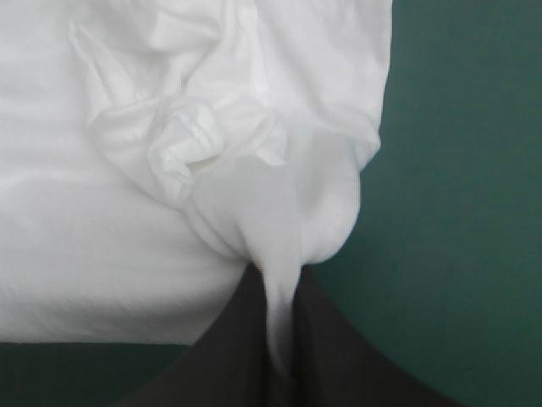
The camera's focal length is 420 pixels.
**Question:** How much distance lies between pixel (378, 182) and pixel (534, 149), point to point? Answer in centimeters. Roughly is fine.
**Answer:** around 8 centimeters

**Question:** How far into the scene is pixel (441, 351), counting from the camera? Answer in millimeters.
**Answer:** around 224 millimeters

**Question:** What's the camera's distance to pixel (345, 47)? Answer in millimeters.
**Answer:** around 209 millimeters

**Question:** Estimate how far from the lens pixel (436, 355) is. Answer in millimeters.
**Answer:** around 224 millimeters

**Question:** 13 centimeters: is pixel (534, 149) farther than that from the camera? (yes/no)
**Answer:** yes

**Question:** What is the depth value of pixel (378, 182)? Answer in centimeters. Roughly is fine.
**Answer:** around 22 centimeters

